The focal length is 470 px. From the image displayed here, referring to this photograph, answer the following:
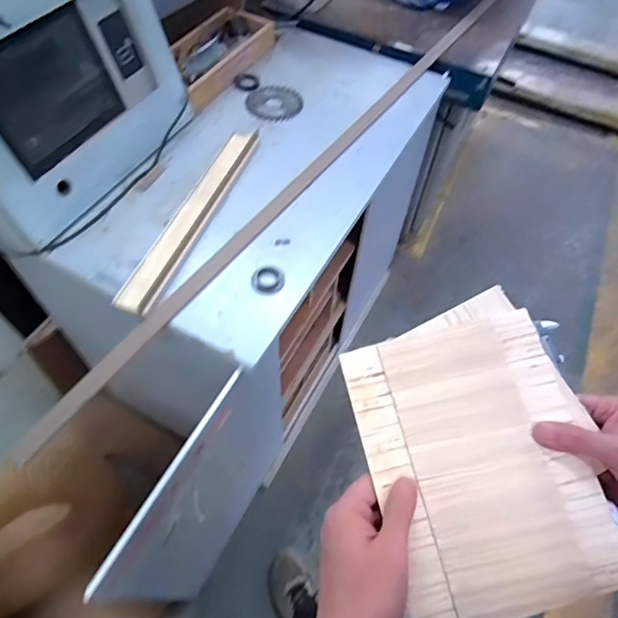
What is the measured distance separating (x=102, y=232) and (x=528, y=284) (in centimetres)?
162.1

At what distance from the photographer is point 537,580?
14.17 inches

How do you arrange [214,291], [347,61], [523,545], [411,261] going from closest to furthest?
[523,545], [214,291], [347,61], [411,261]

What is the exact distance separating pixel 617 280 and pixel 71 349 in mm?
1942

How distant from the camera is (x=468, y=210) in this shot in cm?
219.5

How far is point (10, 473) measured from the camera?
110.5 centimetres

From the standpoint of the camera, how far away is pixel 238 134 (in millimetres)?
976

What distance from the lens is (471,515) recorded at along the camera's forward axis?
37.8 centimetres

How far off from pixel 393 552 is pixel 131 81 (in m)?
0.875

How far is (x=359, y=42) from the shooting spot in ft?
4.104

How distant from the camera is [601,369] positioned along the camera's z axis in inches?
67.45

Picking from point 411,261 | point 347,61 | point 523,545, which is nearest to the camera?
point 523,545

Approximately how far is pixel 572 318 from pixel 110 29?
5.772 ft

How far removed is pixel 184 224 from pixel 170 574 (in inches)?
29.29

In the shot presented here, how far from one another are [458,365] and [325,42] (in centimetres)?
107.9

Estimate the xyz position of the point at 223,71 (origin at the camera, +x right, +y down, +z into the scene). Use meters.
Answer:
(-0.195, -0.542, 1.072)

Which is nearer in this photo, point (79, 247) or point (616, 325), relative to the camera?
point (79, 247)

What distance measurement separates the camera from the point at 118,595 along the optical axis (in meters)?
0.916

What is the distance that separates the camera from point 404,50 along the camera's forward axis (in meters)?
1.285

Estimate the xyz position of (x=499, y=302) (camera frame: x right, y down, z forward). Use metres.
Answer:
(0.174, -0.006, 0.430)

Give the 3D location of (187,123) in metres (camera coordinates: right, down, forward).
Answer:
(-0.259, -0.396, 1.003)

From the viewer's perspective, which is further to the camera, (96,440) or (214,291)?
(96,440)

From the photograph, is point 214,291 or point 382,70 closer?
point 214,291
